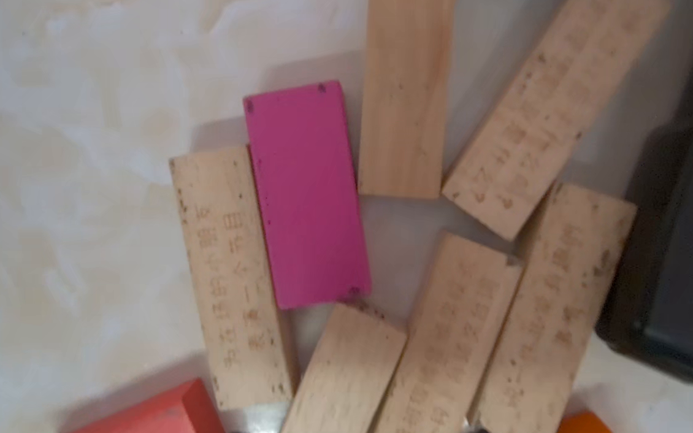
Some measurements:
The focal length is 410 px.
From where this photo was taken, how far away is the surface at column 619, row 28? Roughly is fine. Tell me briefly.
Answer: 113 millimeters.
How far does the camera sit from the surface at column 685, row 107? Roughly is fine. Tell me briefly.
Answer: Its depth is about 123 millimeters.
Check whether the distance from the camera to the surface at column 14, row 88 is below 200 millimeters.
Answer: Yes.
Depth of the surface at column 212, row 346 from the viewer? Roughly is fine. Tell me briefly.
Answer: I'd say 131 millimeters.
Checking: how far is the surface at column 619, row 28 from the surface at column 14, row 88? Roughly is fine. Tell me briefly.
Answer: Looks like 190 millimeters.
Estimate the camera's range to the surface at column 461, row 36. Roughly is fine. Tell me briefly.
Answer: Estimated at 131 millimeters.
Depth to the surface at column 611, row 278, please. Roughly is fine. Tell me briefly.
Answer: Maybe 120 millimeters.
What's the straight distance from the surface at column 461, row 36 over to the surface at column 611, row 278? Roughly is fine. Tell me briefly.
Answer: My estimate is 82 millimeters.
